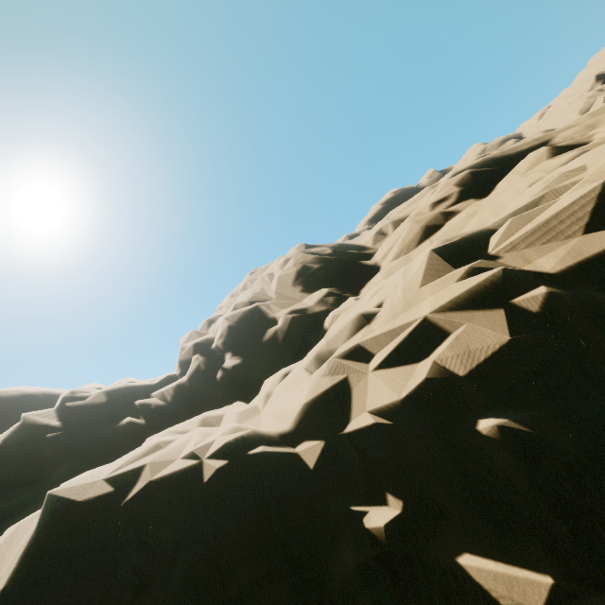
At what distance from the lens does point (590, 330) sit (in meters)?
3.07

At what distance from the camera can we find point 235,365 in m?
10.5

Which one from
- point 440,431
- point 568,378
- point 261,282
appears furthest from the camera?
point 261,282

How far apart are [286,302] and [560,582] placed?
1020 cm

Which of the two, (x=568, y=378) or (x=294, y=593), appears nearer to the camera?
(x=568, y=378)

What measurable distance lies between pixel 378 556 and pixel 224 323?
32.0ft

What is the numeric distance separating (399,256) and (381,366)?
7.30 metres

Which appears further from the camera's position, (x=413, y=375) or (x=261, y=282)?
(x=261, y=282)

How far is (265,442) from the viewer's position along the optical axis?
5289 mm

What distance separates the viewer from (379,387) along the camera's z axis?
4285 millimetres

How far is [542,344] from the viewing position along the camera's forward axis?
126 inches

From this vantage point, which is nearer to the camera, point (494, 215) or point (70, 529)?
point (70, 529)

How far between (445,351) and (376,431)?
1.49m

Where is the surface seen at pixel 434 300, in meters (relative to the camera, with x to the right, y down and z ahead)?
(1.89, -0.03, 4.34)

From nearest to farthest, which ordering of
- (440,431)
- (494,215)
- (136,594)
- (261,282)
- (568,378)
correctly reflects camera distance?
(568,378)
(440,431)
(136,594)
(494,215)
(261,282)

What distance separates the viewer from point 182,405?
11234 mm

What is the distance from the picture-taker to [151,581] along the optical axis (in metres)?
4.06

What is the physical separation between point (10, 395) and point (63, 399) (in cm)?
2589

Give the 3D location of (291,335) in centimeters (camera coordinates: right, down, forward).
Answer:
(-37, 110, 1024)

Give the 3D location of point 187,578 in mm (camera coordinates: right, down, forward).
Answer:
(-1479, 3548, 3895)

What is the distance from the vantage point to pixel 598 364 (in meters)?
3.04

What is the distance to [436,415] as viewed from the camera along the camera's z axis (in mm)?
3643

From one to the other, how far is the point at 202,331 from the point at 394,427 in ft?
39.2
